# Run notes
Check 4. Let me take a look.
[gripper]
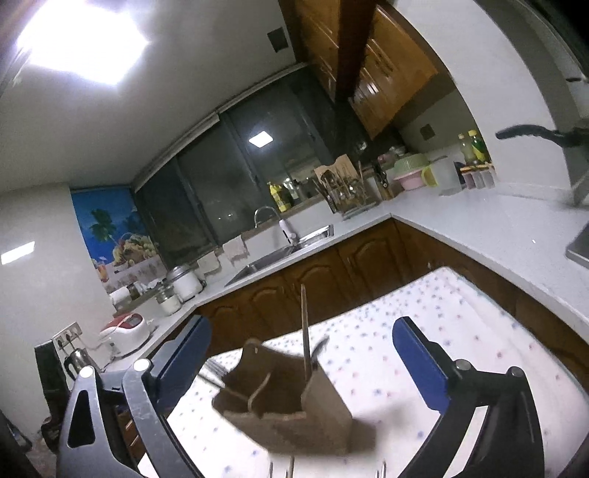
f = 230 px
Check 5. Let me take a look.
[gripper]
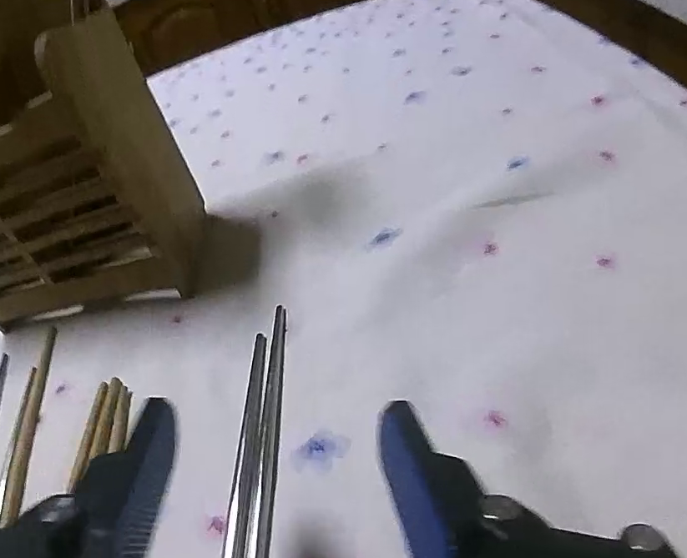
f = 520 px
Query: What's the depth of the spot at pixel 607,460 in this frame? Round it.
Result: 13 centimetres.
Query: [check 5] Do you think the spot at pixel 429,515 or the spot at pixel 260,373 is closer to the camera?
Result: The spot at pixel 429,515.
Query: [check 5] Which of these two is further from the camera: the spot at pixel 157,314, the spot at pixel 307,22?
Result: The spot at pixel 307,22.
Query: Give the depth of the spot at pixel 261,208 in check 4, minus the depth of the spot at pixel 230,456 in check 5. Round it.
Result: 161 centimetres.
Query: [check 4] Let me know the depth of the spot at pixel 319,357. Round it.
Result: 44 centimetres.
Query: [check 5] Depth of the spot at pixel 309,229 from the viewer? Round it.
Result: 25 centimetres.
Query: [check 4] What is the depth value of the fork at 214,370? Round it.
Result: 27 centimetres.
